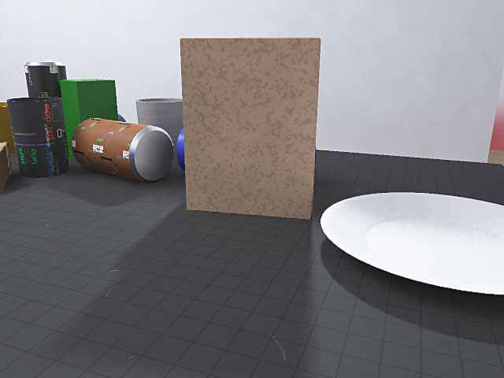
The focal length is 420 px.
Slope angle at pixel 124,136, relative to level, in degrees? 46
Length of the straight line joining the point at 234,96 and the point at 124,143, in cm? 16.4
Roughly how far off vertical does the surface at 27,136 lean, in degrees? 1
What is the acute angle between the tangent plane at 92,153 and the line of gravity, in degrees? 3
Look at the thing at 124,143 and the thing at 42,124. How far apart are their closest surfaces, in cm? 0.9
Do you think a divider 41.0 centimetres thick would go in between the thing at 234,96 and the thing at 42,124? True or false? False
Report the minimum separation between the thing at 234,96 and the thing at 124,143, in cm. 8.5
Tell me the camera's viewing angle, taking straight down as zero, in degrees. 73
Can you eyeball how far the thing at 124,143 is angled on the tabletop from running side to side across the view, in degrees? 37
